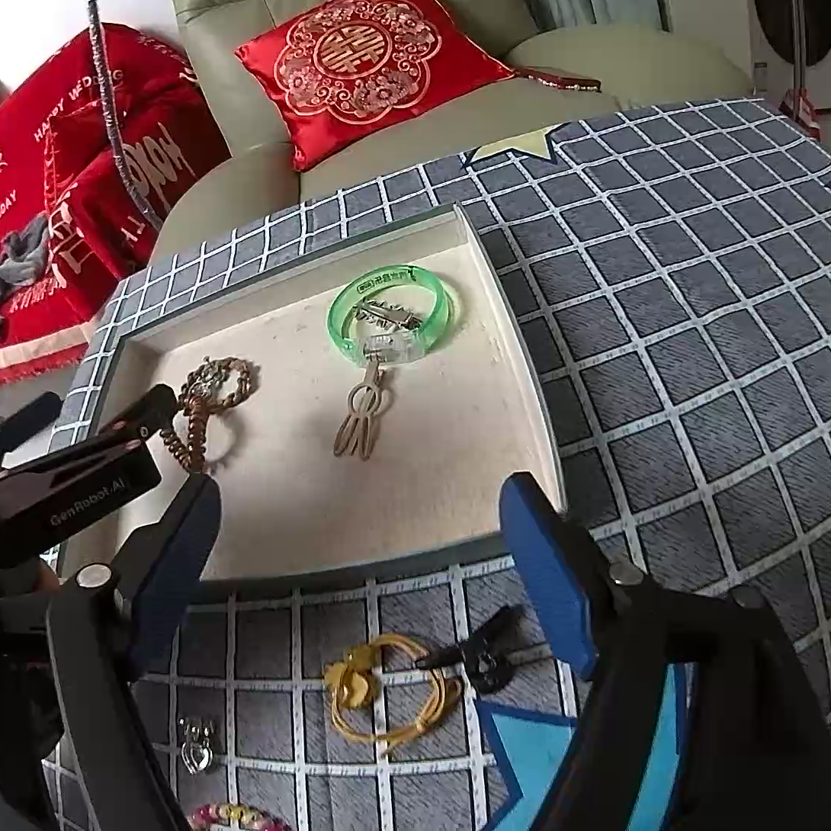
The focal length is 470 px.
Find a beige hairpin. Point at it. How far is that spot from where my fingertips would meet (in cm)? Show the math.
Where the fingertips would meet: pixel (361, 490), depth ≈ 12.9 cm
Beige hairpin: pixel (360, 420), depth ≈ 24.9 cm
Forward = object depth - fingertip depth = 24.9 - 12.9 = 12.0 cm
Right of the fingertips ≈ 0.0 cm
Down from the fingertips ≈ -0.5 cm
Straight-line distance = √(forward² + right² + down²) = √(12.0² + 0.0² + (-0.5)²) = 12.0 cm
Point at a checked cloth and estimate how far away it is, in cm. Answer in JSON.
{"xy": [752, 374], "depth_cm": 17.3}
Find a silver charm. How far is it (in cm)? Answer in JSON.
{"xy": [196, 748], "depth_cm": 16.7}
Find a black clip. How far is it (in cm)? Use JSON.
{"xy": [478, 656], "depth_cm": 14.9}
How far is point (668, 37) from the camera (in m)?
0.503
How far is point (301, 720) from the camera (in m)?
0.165
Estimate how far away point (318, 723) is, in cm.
16.2
